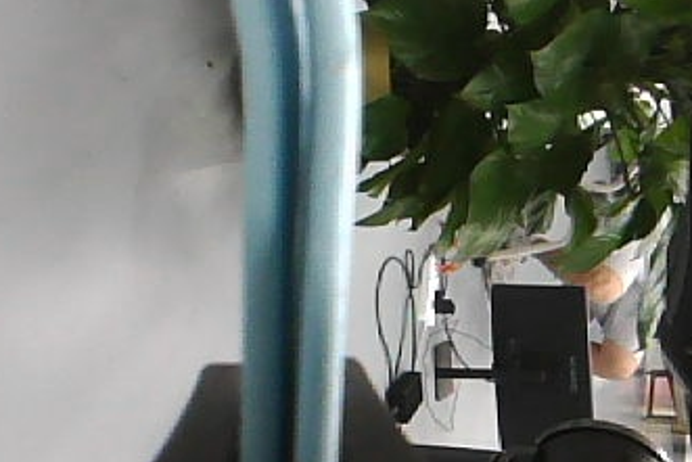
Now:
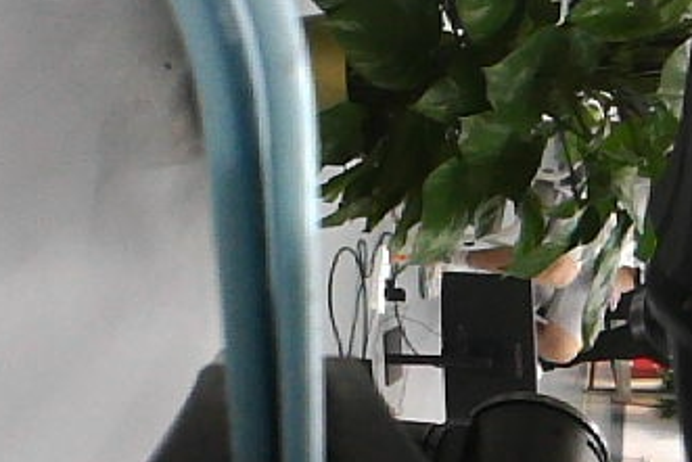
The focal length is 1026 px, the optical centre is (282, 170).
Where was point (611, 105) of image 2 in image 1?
[664, 98]
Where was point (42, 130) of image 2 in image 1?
[83, 122]
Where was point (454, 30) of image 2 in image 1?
[499, 18]
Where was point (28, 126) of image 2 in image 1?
[68, 117]
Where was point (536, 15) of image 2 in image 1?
[583, 3]
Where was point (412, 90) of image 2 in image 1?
[457, 81]
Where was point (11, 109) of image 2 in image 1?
[51, 99]
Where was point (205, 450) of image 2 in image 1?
on the gripper
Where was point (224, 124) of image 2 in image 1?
moved
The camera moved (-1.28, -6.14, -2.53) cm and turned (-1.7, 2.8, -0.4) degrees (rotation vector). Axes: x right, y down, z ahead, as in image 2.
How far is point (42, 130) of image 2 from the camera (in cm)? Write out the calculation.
In image 1: (83, 122)
Lens distortion: small
Corrected for the turn = (83, 122) rotated by (1.7, -2.8, 0.4) degrees = (30, 89)
Disparity in y = 89 − 130 = -41 px
Pixels from centre = 89 − 170 = -81 px
Depth = (focal length × move down − pixels from centre × move ahead) / disparity = (1026 × (-6.14) − (-81) × (-2.53)) / (-41) = (-6299.64 − 204.93) / (-41) = -6504.57 / (-41) = 158.6 cm
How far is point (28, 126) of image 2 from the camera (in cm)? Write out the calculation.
In image 1: (68, 117)
Lens distortion: small
Corrected for the turn = (68, 117) rotated by (1.7, -2.8, 0.4) degrees = (15, 84)
Disparity in y = 84 − 126 = -42 px
Pixels from centre = 84 − 170 = -86 px
Depth = (focal length × move down − pixels from centre × move ahead) / disparity = (1026 × (-6.14) − (-86) × (-2.53)) / (-42) = (-6299.64 − 217.58) / (-42) = -6517.22 / (-42) = 155.2 cm
